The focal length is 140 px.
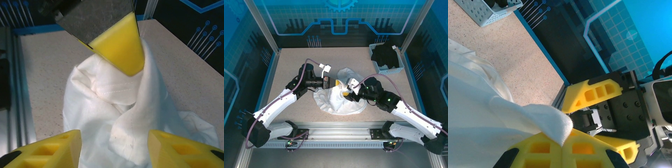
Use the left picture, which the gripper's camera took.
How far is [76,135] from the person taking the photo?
84 millimetres

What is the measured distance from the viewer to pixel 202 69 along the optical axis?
1.857ft

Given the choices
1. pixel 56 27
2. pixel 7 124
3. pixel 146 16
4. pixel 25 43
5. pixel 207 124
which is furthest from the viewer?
pixel 146 16

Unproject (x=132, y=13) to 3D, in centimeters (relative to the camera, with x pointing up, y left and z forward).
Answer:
(4.3, -1.2, 8.2)

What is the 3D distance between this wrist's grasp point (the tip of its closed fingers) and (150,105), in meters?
0.03

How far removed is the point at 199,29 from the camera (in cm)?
59.7

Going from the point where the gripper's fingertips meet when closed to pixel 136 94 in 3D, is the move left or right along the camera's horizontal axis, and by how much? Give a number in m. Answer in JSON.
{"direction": "right", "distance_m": 0.018}

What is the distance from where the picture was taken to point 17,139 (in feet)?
1.05

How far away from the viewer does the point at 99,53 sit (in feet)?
0.30

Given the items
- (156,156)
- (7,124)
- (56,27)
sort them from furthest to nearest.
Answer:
(56,27) → (7,124) → (156,156)

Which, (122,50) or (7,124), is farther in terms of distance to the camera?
(7,124)

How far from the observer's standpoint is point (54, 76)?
1.466ft

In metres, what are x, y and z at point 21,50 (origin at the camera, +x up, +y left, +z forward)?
(0.130, 0.338, 0.501)

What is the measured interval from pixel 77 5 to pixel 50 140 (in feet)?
0.28

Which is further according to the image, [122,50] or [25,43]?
[25,43]

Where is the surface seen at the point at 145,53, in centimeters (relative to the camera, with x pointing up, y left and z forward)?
(2.3, -2.3, 9.8)

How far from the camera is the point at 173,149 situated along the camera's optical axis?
0.213ft

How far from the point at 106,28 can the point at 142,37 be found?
62.2 centimetres

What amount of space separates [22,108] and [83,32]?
370 millimetres

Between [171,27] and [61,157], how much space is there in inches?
32.11

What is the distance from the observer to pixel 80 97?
0.419 ft

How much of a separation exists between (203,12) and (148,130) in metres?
0.67

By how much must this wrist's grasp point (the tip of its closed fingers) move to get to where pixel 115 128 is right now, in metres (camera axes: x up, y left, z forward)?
(-0.002, -0.001, 0.021)

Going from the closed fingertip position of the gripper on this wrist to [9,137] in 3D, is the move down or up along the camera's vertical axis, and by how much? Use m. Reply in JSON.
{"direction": "down", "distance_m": 0.089}

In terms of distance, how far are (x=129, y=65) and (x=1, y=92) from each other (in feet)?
1.40

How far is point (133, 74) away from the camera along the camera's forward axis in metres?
0.10

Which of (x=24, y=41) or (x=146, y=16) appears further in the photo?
(x=146, y=16)
